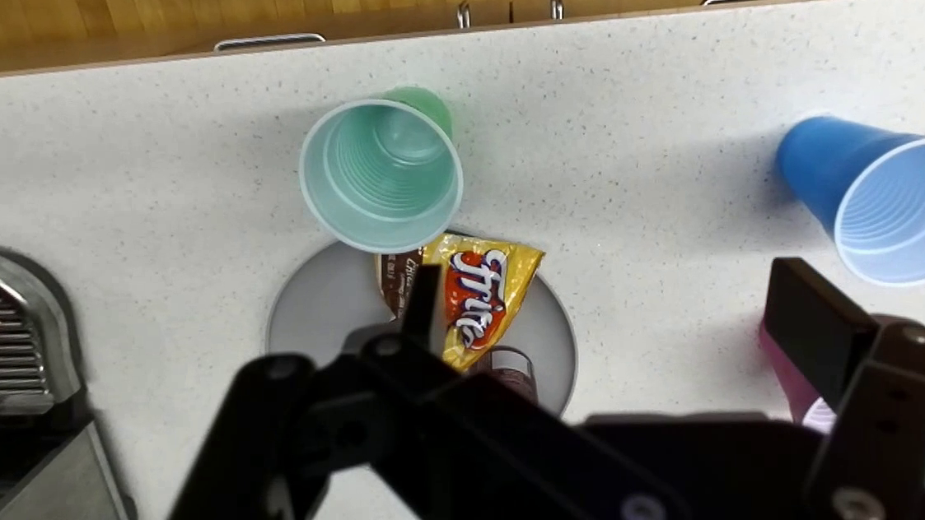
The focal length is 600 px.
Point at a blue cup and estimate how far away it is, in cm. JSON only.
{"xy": [899, 189], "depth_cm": 40.0}
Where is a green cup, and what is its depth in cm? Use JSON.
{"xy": [379, 169], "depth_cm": 42.7}
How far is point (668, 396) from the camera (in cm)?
53.9
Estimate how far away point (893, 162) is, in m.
0.40
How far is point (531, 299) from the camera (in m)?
0.49
